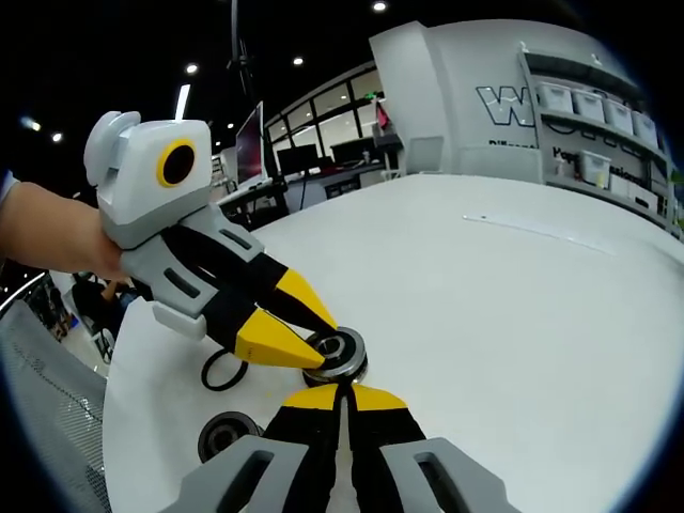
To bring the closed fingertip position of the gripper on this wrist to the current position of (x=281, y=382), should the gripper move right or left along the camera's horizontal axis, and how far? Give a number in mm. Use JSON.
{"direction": "left", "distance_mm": 46}

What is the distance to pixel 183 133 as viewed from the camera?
7.7 cm

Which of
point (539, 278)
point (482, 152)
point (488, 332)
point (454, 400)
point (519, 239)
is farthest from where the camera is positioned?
point (482, 152)

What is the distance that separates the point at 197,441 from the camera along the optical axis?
9.1 centimetres

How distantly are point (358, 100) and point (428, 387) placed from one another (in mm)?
4103

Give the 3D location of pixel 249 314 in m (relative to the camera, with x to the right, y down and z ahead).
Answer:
(-0.045, 0.020, 0.101)

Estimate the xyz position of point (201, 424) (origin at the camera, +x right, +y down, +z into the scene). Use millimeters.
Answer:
(-95, 102, 104)

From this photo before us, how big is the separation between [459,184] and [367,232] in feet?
1.622

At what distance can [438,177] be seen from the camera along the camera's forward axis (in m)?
0.811

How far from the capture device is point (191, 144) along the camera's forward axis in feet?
0.281

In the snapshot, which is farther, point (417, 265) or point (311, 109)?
point (311, 109)

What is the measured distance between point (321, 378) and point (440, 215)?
35.4cm

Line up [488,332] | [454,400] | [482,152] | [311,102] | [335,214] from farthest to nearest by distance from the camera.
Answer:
[311,102], [482,152], [335,214], [488,332], [454,400]

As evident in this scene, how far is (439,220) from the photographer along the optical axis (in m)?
0.348

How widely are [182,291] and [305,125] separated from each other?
4.855 meters

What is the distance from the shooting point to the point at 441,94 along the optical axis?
1537mm

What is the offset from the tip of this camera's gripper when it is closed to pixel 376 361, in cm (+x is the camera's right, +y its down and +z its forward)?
(1.7, -0.5, 1.2)

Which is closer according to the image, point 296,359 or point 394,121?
point 296,359

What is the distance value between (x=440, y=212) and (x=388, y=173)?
2.004m

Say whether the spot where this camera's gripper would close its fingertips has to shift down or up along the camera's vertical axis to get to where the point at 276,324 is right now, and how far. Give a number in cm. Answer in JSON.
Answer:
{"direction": "up", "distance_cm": 3.7}

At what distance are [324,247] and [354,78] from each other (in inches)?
154.40

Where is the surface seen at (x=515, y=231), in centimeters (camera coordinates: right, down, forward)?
(25.5, -6.2, 26.3)

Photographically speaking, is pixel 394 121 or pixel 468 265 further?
pixel 394 121

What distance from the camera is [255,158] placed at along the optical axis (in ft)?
1.858

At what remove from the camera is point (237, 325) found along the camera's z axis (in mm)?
94

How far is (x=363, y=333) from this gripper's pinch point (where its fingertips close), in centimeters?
4.2

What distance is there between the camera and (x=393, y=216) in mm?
410
